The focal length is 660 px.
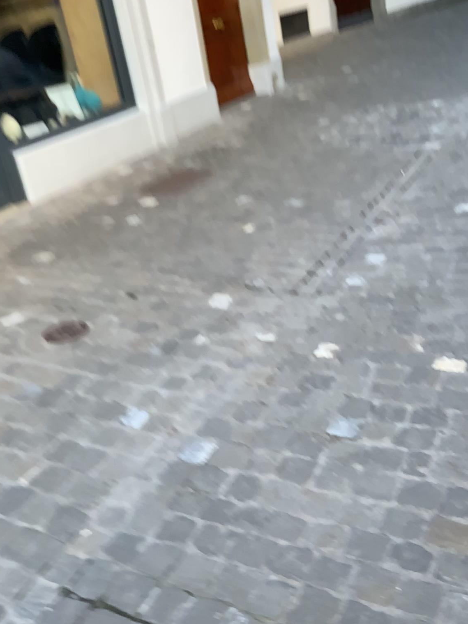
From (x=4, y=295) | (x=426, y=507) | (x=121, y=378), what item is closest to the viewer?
(x=426, y=507)

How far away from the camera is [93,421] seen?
2192mm

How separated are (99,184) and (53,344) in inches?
88.2

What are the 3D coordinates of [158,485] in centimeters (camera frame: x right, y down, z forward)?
(-21, 49, 188)

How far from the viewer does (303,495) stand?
1.74 metres

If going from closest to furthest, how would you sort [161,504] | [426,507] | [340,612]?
[340,612] < [426,507] < [161,504]

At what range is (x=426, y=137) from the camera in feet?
14.7

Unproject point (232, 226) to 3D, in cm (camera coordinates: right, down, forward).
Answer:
(-1, -46, 356)

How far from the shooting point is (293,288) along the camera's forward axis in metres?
2.83

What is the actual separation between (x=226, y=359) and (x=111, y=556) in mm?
899

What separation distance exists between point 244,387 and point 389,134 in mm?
3086

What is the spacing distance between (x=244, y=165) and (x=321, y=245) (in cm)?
156

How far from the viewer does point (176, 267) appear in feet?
10.5

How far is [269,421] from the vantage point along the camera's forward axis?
205 cm

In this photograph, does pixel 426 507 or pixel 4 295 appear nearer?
pixel 426 507

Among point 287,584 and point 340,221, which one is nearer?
point 287,584

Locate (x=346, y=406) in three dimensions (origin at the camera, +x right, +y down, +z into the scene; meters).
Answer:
(0.35, 0.29, 2.04)

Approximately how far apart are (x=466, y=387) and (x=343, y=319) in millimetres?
628

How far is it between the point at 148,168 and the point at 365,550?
148 inches

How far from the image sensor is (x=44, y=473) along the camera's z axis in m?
1.99

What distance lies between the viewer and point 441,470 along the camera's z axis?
1712 mm

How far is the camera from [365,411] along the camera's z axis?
200 centimetres

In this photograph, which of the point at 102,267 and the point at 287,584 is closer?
the point at 287,584
